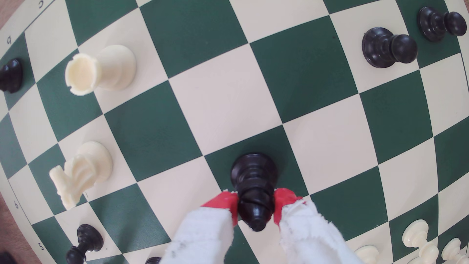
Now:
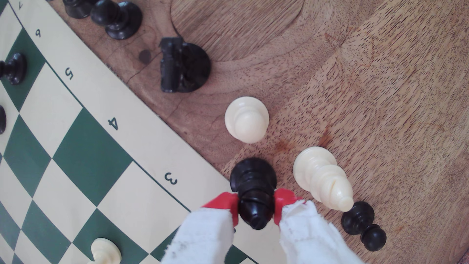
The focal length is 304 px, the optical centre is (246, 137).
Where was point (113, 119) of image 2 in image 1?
out of view
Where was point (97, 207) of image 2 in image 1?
[438, 192]
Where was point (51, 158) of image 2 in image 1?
[432, 137]
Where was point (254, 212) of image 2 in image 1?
moved
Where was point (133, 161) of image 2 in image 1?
out of view
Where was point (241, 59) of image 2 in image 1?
out of view
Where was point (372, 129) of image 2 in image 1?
out of view
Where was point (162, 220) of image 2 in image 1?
[460, 212]
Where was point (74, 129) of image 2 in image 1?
[460, 126]
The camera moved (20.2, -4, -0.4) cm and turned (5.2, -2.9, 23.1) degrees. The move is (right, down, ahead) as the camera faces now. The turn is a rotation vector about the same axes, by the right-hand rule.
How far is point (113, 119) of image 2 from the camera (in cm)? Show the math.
Same point in image 1: out of view, so can't triangulate
Estimated depth ≈ 12.7 cm
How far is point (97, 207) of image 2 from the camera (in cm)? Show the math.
Same point in image 1: (438, 192)
Lens distortion: too large to triangulate
Estimated depth ≈ 13.5 cm
